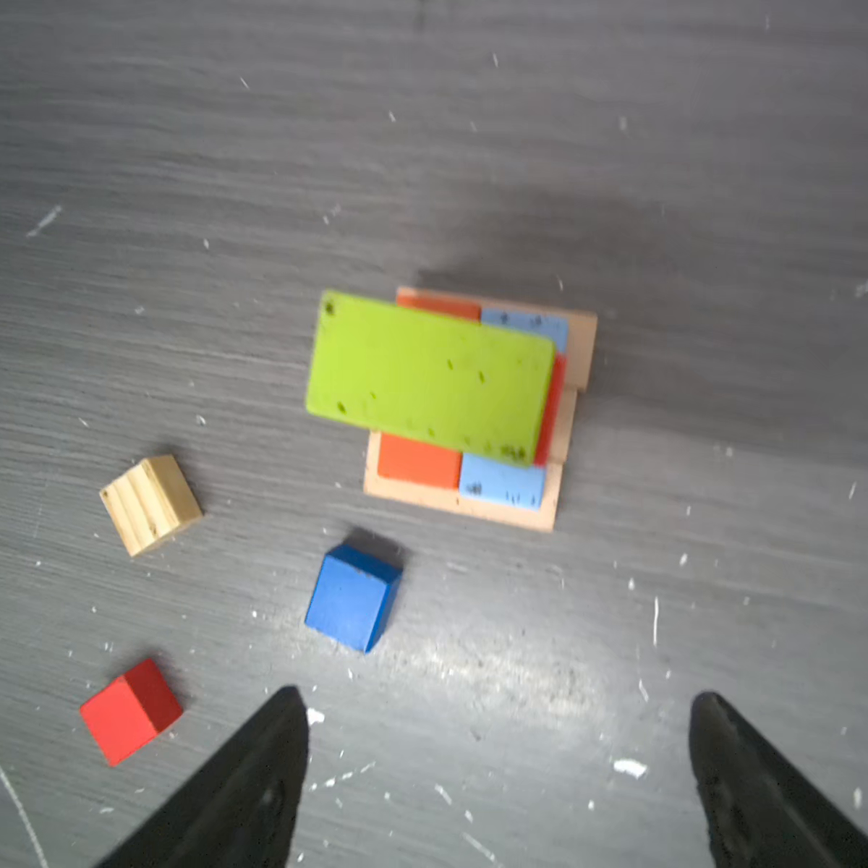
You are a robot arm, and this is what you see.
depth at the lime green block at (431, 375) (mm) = 120
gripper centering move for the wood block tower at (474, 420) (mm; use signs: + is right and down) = (-6, -37)
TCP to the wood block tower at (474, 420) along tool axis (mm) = 47
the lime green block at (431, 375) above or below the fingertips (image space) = above
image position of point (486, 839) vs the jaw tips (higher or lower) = lower
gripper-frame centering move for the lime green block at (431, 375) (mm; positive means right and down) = (-16, -46)
